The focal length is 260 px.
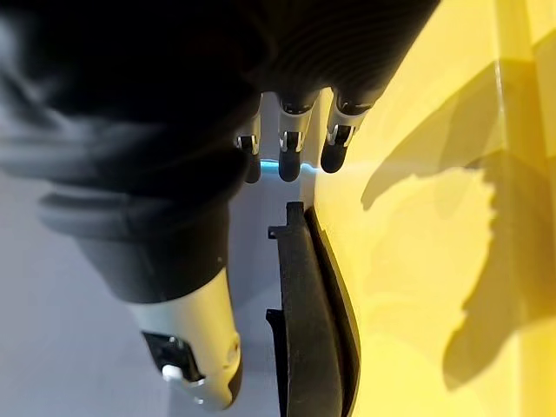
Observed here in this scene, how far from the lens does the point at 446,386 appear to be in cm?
16.3

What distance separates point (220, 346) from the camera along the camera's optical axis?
96mm

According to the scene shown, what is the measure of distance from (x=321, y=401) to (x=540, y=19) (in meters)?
0.28

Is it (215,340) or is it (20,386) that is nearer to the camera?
(215,340)

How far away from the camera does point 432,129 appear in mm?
180

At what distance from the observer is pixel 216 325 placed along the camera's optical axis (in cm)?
9.2

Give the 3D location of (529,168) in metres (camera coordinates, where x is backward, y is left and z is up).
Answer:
(-0.124, -0.124, 0.024)

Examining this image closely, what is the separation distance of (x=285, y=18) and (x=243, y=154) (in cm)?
3.1

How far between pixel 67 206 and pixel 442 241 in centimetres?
19.2

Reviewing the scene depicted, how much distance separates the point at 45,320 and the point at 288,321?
2.750 feet

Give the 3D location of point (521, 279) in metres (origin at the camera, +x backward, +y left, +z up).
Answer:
(-0.124, -0.120, -0.029)

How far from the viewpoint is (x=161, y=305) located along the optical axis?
81 mm

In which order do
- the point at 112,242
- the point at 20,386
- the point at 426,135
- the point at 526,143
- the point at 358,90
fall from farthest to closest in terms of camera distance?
the point at 20,386
the point at 426,135
the point at 526,143
the point at 358,90
the point at 112,242

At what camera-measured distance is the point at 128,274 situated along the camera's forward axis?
71 millimetres

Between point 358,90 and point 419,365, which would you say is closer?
point 358,90

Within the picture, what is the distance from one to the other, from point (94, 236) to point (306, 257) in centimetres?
25.2

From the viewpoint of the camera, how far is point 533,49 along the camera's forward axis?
0.405ft

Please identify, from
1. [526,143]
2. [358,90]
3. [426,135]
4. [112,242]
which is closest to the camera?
[112,242]

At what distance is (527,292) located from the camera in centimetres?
12.2

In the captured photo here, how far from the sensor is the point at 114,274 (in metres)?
0.07

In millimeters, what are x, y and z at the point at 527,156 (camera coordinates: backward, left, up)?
(-125, -124, 30)

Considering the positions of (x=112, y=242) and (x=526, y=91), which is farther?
(x=526, y=91)

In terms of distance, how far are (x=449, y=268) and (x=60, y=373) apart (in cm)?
96.3
